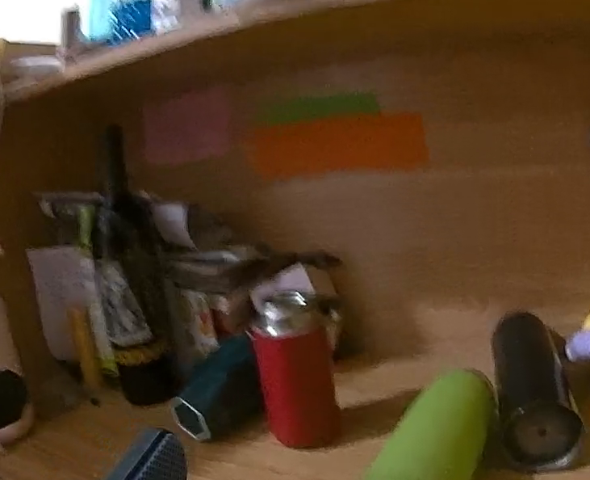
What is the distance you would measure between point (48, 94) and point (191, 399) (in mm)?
354

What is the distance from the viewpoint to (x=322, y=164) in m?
0.579

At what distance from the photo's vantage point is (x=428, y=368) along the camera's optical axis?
520 millimetres

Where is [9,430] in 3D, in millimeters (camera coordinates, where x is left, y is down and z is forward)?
(317, 186, 442)

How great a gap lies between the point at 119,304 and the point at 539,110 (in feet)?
1.562

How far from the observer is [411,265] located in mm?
556

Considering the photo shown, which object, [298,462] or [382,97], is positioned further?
[382,97]

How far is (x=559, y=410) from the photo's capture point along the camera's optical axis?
0.305 meters

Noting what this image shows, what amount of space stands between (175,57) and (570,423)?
1.483 ft

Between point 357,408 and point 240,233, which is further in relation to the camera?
point 240,233

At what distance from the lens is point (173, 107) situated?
65.4 centimetres

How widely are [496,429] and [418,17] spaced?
340 mm

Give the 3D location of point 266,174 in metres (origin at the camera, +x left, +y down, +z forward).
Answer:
(0.036, -0.081, 0.613)

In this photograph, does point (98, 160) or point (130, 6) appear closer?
point (130, 6)

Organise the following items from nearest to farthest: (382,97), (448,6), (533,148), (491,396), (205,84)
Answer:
1. (448,6)
2. (491,396)
3. (533,148)
4. (382,97)
5. (205,84)

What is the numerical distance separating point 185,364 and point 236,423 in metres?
0.146

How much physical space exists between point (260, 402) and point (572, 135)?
41.7cm

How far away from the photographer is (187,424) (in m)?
0.430

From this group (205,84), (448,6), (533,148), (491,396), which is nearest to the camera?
(448,6)

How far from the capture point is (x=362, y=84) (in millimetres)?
537

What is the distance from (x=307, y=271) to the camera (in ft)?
1.784

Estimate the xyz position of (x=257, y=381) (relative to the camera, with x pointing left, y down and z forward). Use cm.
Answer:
(3.8, 13.2, 45.7)

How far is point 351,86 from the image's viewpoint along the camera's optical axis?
543 millimetres
